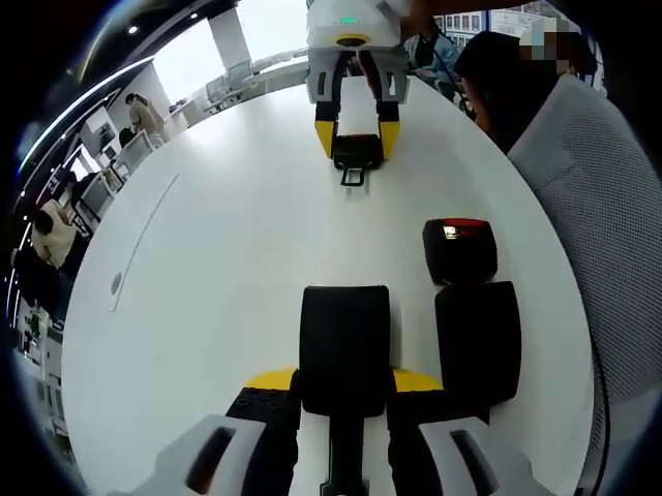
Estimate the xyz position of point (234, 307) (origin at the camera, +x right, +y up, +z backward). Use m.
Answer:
(-0.089, -0.036, -0.164)

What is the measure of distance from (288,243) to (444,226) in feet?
0.42

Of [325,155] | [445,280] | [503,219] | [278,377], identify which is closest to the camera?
[278,377]

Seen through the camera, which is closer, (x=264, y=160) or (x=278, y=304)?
(x=278, y=304)

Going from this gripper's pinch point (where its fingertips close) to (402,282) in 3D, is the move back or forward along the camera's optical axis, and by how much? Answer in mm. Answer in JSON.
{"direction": "forward", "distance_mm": 41}

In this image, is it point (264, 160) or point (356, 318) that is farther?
point (264, 160)

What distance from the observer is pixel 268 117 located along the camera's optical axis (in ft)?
1.23

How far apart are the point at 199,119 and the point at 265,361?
4.38m

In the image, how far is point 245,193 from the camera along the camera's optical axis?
0.771ft

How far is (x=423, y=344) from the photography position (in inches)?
5.22

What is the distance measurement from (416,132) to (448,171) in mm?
97

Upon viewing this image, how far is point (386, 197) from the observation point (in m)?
0.20

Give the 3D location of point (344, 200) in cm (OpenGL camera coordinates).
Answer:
(0.3, 6.0, -20.4)

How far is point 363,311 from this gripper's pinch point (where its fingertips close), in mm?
34

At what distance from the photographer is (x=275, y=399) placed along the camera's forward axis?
0.241 ft

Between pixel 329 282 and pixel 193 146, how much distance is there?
1.700 ft

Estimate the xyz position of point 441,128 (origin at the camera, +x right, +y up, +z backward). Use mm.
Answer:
(153, 208, -266)

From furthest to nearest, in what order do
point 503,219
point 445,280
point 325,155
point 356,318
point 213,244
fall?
point 325,155
point 213,244
point 503,219
point 445,280
point 356,318

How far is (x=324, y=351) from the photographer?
10.7 cm

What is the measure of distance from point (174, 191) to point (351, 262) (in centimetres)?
34.3

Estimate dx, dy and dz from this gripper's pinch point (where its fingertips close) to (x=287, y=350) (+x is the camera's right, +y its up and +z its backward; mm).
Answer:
(-42, -3, -27)

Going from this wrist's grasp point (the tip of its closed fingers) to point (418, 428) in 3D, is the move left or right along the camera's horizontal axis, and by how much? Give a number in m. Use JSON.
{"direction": "right", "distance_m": 0.021}

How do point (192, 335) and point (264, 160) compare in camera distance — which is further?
point (264, 160)

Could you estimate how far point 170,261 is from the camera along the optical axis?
203mm

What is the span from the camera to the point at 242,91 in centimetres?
244.0

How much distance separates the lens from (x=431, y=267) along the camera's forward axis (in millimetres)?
147

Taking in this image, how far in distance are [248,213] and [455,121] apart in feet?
1.17
